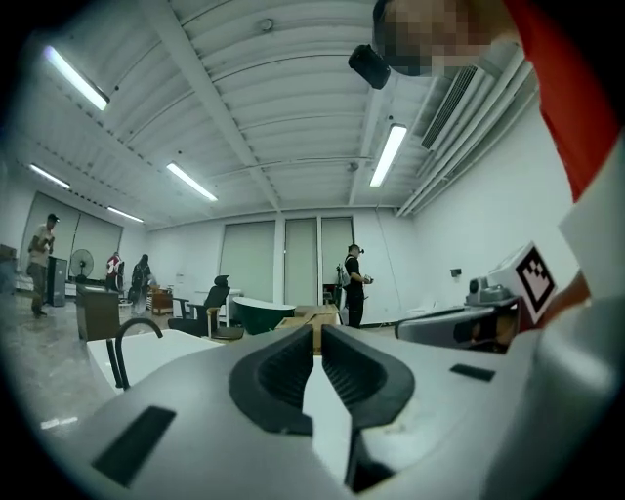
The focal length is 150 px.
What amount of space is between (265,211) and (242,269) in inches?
58.71

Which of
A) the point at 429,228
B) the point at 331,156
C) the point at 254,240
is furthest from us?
the point at 254,240

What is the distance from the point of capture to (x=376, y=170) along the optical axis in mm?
1954

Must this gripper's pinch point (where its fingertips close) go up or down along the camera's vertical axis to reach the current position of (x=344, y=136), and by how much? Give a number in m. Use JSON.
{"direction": "up", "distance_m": 1.606}

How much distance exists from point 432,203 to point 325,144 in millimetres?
2419

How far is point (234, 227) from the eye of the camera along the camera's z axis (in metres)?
3.61

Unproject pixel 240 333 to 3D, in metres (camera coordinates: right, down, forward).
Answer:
(-0.867, 0.983, 1.492)

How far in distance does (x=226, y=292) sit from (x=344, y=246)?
98.28 inches

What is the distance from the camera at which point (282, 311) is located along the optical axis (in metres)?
2.48

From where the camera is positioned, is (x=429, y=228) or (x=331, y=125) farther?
(x=429, y=228)

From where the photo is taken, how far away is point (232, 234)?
3569 millimetres

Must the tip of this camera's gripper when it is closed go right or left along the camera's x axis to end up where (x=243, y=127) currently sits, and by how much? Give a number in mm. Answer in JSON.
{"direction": "left", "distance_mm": 928}

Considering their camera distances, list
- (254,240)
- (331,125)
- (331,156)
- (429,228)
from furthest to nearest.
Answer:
(254,240) → (429,228) → (331,156) → (331,125)

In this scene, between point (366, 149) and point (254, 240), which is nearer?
point (366, 149)

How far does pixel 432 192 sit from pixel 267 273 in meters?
3.94

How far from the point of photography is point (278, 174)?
2.46 meters

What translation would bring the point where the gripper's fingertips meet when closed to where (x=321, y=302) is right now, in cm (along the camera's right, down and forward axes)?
(14.8, 107.0, 294.7)

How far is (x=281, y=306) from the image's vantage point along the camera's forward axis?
9.216 feet

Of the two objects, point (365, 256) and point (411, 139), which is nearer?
point (411, 139)

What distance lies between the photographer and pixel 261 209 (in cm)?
333.2

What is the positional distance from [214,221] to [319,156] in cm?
332.6

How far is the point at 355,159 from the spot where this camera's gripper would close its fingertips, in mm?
2366

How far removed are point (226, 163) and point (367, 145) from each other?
7.313ft

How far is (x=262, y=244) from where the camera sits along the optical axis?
344.1cm

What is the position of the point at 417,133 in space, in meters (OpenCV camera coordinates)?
(1.415, -1.609, 1.460)

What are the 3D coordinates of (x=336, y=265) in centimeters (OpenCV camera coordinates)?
(48.4, 33.5, 322.1)

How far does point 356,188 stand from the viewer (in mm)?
2710
